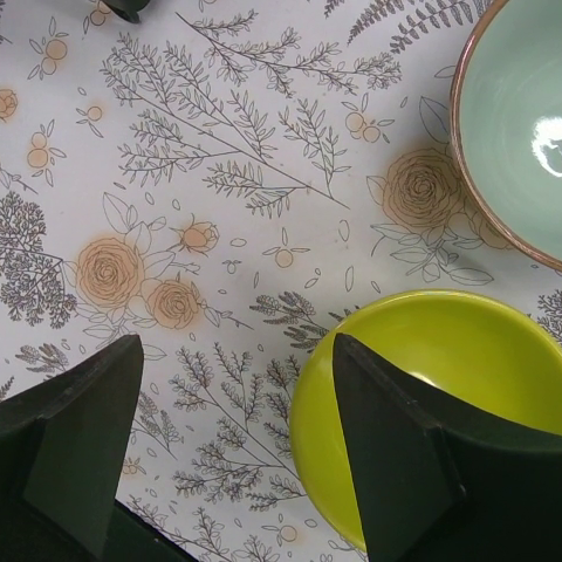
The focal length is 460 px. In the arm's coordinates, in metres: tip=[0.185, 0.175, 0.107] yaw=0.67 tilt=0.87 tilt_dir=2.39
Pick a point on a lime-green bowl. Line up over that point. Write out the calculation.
Lime-green bowl: pixel (465, 342)
Spot straight below the gripper: (269, 320)
Error right in the picture ≈ 0.090 m
Error up in the picture ≈ -0.007 m
Picture right, in the arm's axes = (cos(yaw), sin(yaw)) = (cos(0.67), sin(0.67)) = (0.784, 0.621)
Picture up, in the arm's axes = (-sin(yaw), cos(yaw)) = (-0.621, 0.784)
Move = error right · picture right + error up · picture up = 0.090 · (0.784, 0.621) + (-0.007) · (-0.621, 0.784) = (0.075, 0.050) m
Goal = tip + move = (0.185, 0.175) + (0.075, 0.050) = (0.260, 0.225) m
Length of the move = √(0.075² + 0.050²) = 0.090 m
Lined up before the move (within 0.02 m)? 0.090 ≥ 0.02, so no
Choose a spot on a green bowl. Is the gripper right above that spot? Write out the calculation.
Green bowl: pixel (533, 96)
Spot straight below the gripper: (269, 320)
Error right in the picture ≈ 0.118 m
Error up in the picture ≈ 0.103 m
Picture right, in the arm's axes = (cos(yaw), sin(yaw)) = (cos(0.67), sin(0.67)) = (0.784, 0.621)
Picture up, in the arm's axes = (-sin(yaw), cos(yaw)) = (-0.621, 0.784)
Move = error right · picture right + error up · picture up = 0.118 · (0.784, 0.621) + 0.103 · (-0.621, 0.784) = (0.029, 0.154) m
Goal = tip + move = (0.185, 0.175) + (0.029, 0.154) = (0.214, 0.329) m
Length of the move = √(0.029² + 0.154²) = 0.157 m
Lined up (within 0.02 m)? 0.157 ≥ 0.02, so no
